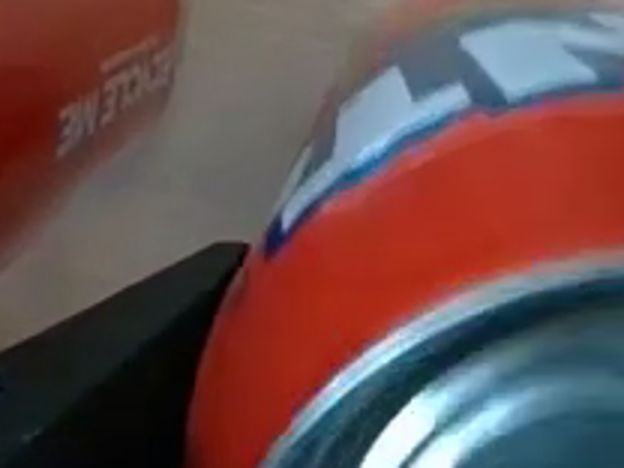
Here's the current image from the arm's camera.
<question>Need depth of the spot at x=76, y=16 from the camera. I need it in cm.</question>
<answer>12.5 cm.</answer>
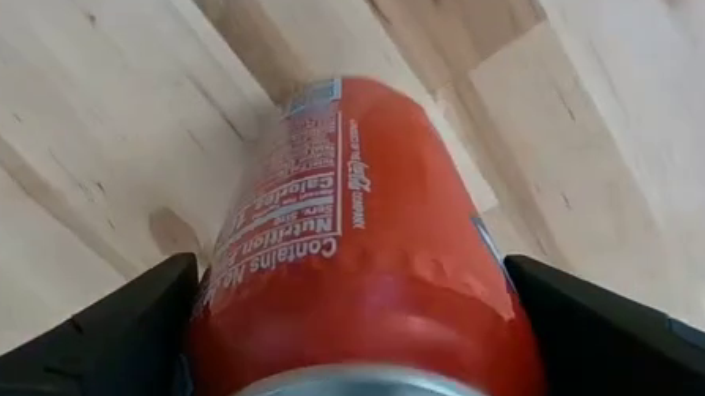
<question>Need depth of the spot at x=0, y=193 from the camera. I need it in cm.</question>
<answer>18.5 cm.</answer>
